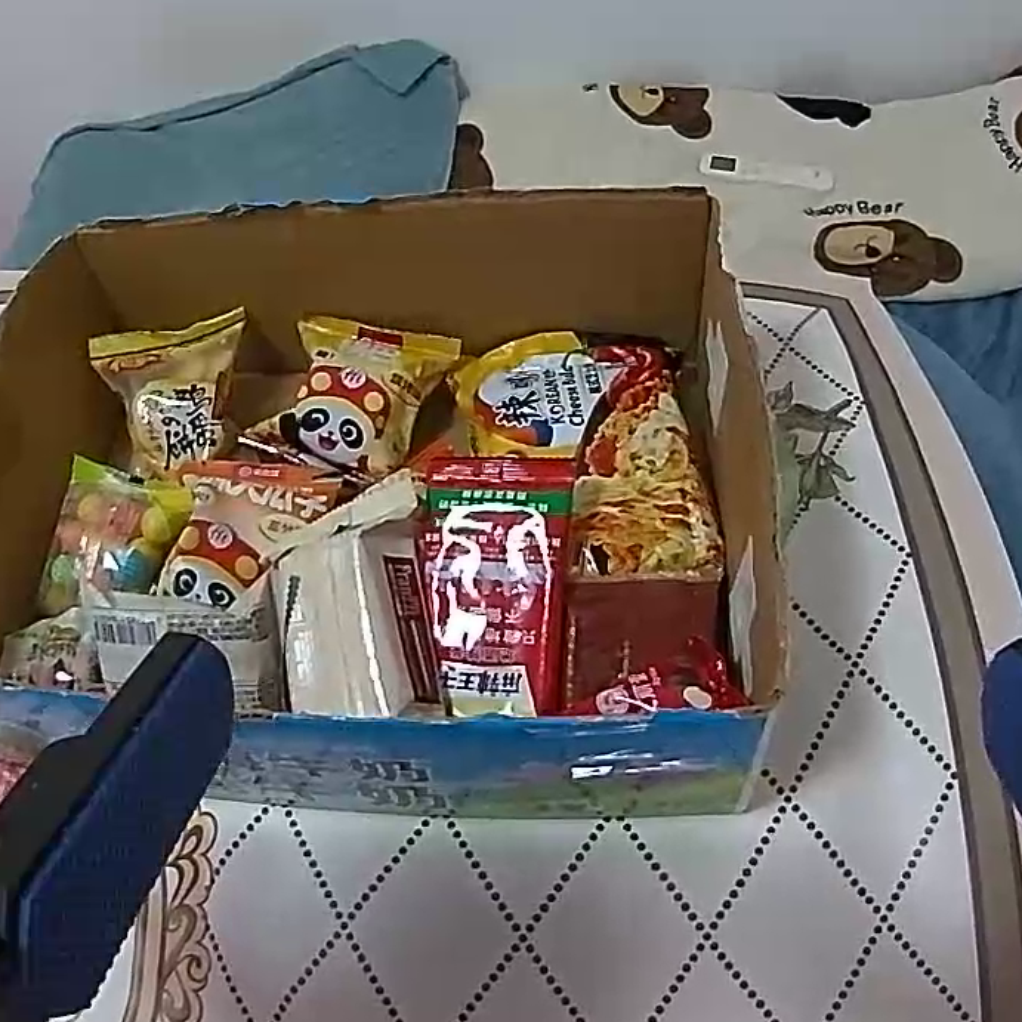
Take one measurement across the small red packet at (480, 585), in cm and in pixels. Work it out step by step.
Real size ≈ 6.1 cm
Edge pixels: (422, 583), (565, 590)
Apparent size = √((565 − 422)² + (590 − 583)²) = 143 px
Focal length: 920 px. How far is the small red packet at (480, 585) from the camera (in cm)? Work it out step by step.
Depth = focal length × real size ÷ apparent size = 920 × 6.1 ÷ 143 = 39.2 cm
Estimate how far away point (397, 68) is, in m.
1.253
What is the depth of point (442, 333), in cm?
49.8
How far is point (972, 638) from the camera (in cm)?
37.4
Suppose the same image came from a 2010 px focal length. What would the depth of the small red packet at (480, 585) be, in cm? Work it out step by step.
Depth = focal length × real size ÷ apparent size = 2010 × 6.1 ÷ 143 = 85.7 cm
